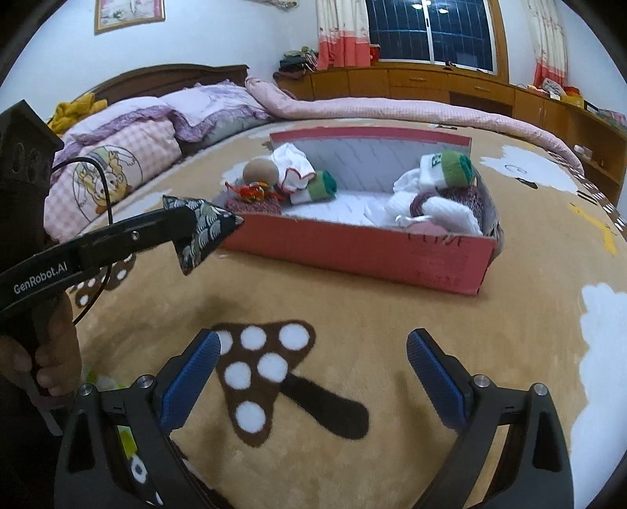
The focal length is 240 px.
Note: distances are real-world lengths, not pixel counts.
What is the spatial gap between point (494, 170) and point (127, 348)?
602mm

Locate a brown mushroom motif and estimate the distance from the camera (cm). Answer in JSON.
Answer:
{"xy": [270, 368], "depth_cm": 14.3}

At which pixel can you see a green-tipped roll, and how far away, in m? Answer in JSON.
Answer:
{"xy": [319, 189], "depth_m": 0.292}

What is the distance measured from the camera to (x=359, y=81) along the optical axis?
1704 millimetres

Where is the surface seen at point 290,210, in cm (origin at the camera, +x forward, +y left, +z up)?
(29.8, 2.9, 6.6)

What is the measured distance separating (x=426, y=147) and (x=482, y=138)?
0.55 m

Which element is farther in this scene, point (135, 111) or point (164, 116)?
point (164, 116)

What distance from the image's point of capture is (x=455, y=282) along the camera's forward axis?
0.16 metres

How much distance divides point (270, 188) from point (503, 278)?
0.26 m

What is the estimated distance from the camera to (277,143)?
1.043 feet

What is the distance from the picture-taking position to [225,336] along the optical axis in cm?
16.7

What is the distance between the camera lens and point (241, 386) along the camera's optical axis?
0.14 m

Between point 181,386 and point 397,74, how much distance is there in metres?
2.35

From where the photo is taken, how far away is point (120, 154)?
53.5 cm

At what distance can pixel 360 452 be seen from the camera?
0.10 meters

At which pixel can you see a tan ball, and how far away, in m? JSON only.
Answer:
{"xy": [260, 170], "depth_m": 0.259}

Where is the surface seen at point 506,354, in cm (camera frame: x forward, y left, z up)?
(11.3, -12.8, -6.1)

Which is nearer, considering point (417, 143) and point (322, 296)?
point (322, 296)

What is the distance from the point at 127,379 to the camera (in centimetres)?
13.9

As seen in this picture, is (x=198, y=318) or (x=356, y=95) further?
(x=356, y=95)
